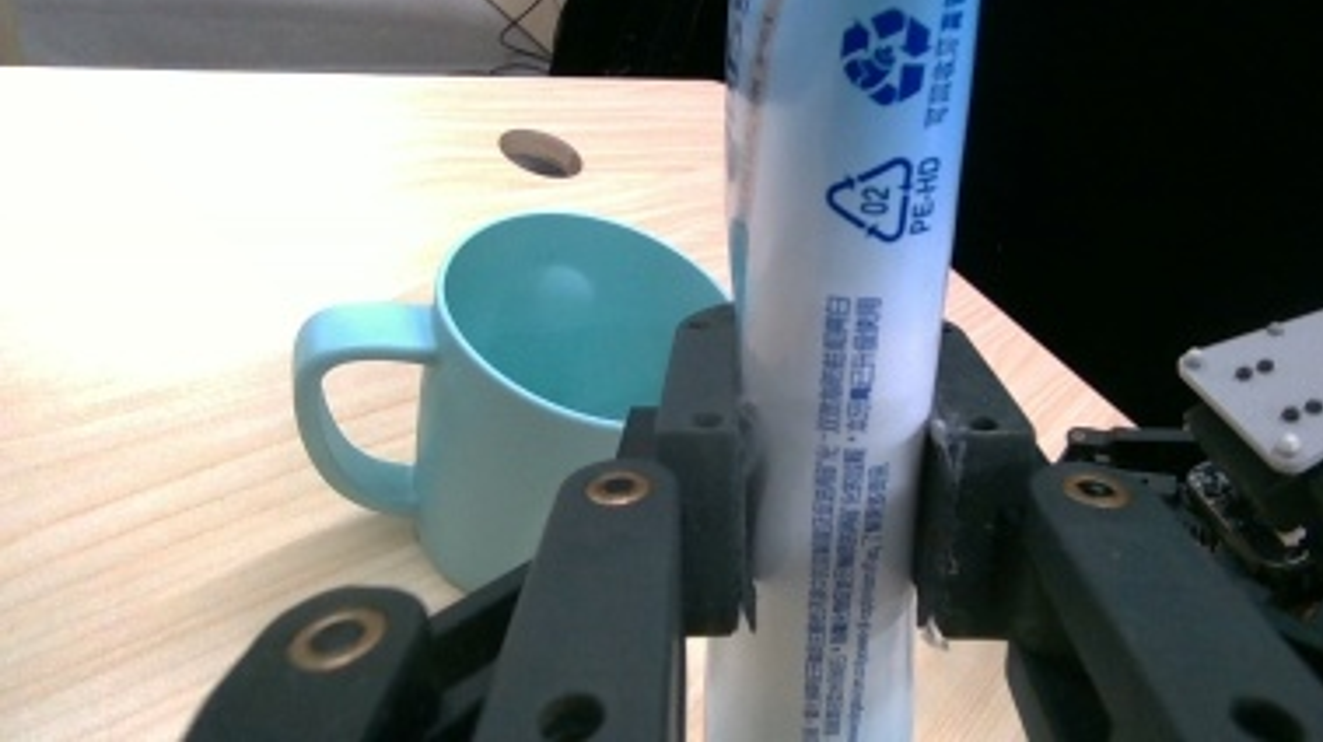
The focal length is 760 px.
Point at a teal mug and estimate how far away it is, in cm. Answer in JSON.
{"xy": [537, 337], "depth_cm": 25.7}
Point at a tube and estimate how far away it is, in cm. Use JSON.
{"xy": [852, 22], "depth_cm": 6.7}
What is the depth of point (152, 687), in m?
0.187
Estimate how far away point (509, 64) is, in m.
1.988
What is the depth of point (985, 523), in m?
0.079
